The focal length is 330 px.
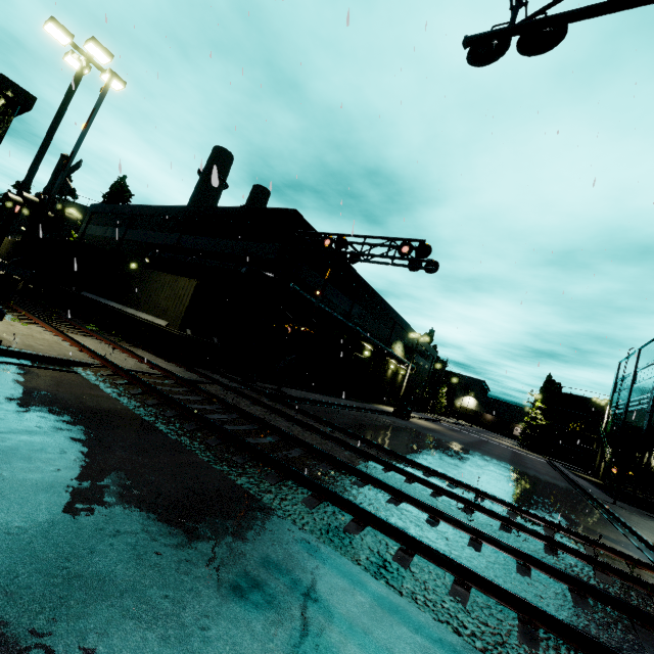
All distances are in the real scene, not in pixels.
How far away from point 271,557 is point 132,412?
5217 millimetres

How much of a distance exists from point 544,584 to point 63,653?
6.60m

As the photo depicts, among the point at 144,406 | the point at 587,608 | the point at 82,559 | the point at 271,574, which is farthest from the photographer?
the point at 144,406

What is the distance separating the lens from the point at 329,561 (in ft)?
14.2

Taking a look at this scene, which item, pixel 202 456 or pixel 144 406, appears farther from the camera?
pixel 144 406

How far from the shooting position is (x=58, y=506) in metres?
3.61

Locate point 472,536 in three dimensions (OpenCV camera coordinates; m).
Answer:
(2.78, 4.01, 6.25)

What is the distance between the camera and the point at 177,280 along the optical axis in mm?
16938

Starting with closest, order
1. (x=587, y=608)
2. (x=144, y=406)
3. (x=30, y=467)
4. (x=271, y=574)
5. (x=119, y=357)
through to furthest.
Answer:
(x=271, y=574) → (x=30, y=467) → (x=587, y=608) → (x=144, y=406) → (x=119, y=357)

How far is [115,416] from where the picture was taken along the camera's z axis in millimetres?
6883

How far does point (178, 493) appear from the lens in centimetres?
472

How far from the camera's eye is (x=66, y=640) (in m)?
2.30

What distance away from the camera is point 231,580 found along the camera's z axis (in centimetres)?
338

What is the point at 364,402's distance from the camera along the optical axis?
34781mm

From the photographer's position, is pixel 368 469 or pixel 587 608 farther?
pixel 368 469

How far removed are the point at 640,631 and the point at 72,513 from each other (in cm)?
788

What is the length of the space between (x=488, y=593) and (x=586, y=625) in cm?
160

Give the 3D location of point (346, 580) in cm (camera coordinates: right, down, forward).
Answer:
(25, 313, 404)

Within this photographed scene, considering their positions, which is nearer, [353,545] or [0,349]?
[353,545]

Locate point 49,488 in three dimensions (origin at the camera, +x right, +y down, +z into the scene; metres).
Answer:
(-3.26, 1.91, 3.85)

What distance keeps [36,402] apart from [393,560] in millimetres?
6923

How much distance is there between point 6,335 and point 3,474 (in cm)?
809

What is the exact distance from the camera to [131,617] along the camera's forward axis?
262 cm
